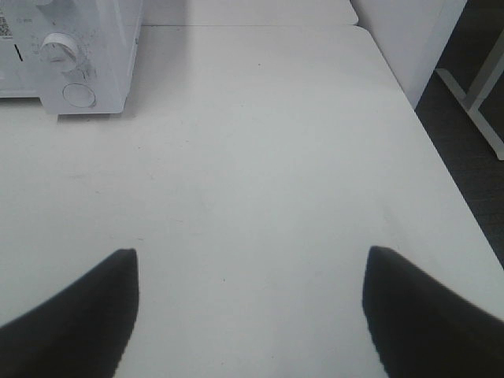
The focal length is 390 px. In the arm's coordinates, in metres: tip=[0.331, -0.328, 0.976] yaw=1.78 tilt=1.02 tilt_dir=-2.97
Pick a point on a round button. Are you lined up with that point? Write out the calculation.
Round button: pixel (79, 94)
Going straight down, the gripper lands: below the image
Error right in the image ~ -0.186 m
Error up in the image ~ 0.317 m
Image right, in the arm's axes = (cos(yaw), sin(yaw)) = (cos(1.78), sin(1.78)) = (-0.208, 0.978)
Image up, in the arm's axes = (-sin(yaw), cos(yaw)) = (-0.978, -0.208)
Move = error right * image right + error up * image up = -0.186 * (-0.208, 0.978) + 0.317 * (-0.978, -0.208) = (-0.271, -0.248) m
Target = tip + move = (0.331, -0.328) + (-0.271, -0.248) = (0.060, -0.576) m
Distance to move = sqrt((-0.271)**2 + (-0.248)**2) = 0.367 m
Lined up (within 0.02 m)? 0.367 >= 0.02, so no
